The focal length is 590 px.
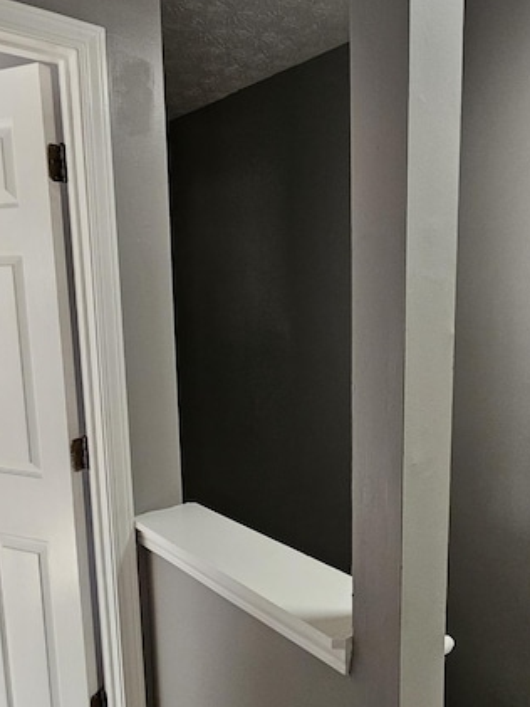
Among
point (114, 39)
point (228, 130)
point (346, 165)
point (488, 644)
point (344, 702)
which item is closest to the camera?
point (344, 702)

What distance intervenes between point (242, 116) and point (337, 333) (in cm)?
125

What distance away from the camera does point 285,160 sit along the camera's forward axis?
8.69ft

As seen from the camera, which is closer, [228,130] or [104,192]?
[104,192]

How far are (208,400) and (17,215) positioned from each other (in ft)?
6.38

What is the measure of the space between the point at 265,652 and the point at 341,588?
20 centimetres

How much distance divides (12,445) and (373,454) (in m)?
1.20

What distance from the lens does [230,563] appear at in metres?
1.26

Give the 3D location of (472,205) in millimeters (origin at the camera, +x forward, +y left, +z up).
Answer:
(1828, -669, 465)

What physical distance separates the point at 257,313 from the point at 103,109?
152 centimetres

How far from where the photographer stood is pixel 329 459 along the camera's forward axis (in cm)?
254

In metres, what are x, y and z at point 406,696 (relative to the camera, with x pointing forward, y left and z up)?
(0.84, -0.22, -0.52)

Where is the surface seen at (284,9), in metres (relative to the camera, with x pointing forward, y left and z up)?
(2.06, -0.08, 1.15)

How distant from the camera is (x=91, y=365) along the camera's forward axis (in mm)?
1545

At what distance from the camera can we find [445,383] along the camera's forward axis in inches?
33.4

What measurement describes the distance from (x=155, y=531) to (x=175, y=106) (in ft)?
8.23

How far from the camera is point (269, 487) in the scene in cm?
296

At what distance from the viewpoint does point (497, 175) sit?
1.76 meters

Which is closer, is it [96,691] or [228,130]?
[96,691]

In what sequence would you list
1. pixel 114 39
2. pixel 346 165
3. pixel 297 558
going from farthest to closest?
pixel 346 165 > pixel 114 39 > pixel 297 558

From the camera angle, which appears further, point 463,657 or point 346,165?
point 346,165

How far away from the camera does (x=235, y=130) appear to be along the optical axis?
300cm

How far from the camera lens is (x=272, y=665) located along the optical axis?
114 cm
